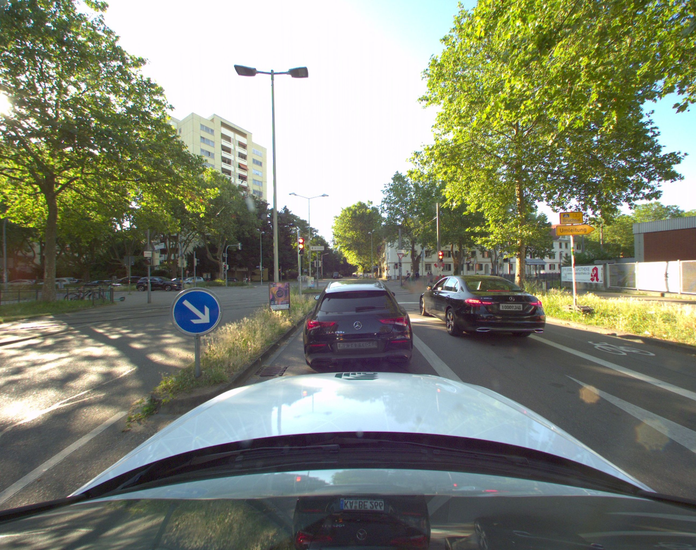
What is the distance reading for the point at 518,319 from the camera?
5255mm

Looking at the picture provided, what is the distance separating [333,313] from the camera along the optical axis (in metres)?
3.82

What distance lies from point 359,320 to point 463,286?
131 inches

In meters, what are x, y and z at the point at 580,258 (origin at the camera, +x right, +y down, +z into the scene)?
(21.52, -1.40, 24.58)

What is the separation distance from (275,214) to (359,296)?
5.57 metres

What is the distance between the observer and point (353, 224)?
62.5m

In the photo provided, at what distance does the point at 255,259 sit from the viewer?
181ft

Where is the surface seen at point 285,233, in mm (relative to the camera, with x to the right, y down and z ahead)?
(-15517, -9140, 60370)

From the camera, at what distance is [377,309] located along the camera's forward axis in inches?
151

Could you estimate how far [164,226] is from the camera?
60.7 feet

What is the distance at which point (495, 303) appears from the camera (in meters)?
5.31

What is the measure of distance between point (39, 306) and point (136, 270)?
6115 centimetres

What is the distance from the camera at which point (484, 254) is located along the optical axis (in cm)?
6087

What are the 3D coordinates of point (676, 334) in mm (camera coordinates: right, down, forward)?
(6907, 1284, 5553)

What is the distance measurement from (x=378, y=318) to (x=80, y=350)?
6.97 metres

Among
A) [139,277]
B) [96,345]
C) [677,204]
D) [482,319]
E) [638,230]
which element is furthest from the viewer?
[677,204]

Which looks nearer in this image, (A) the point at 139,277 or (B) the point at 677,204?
(A) the point at 139,277

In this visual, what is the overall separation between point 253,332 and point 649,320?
10119 millimetres

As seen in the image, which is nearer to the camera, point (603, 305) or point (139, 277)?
point (603, 305)

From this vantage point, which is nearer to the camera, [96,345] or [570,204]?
[96,345]

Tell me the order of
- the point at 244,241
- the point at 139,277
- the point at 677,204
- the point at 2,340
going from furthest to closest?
the point at 677,204 → the point at 139,277 → the point at 244,241 → the point at 2,340

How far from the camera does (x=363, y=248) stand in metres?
61.9

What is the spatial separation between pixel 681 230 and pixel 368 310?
27717 mm
